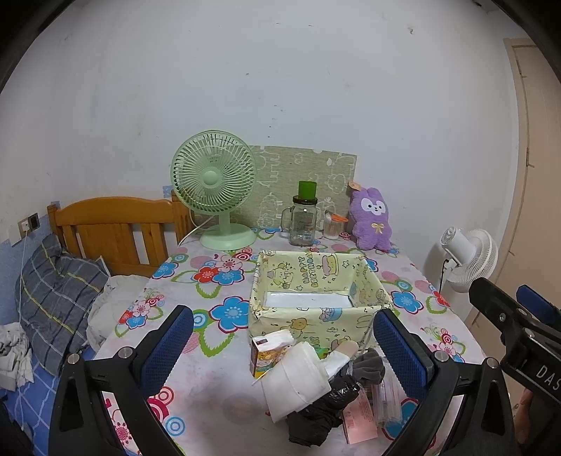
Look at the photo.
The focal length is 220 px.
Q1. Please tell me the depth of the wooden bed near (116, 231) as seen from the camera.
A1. About 71.1 cm

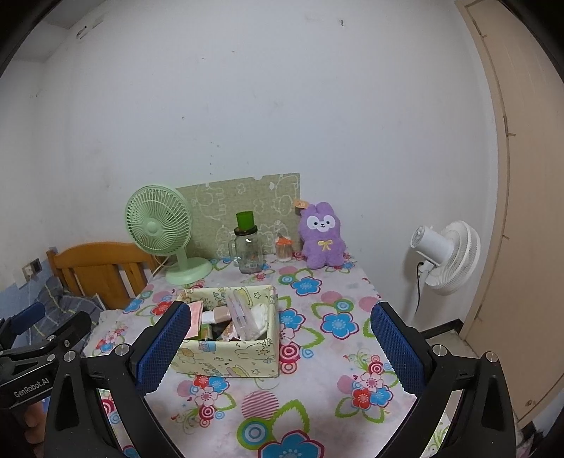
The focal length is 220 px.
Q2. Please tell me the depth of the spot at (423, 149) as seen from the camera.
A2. About 66.9 cm

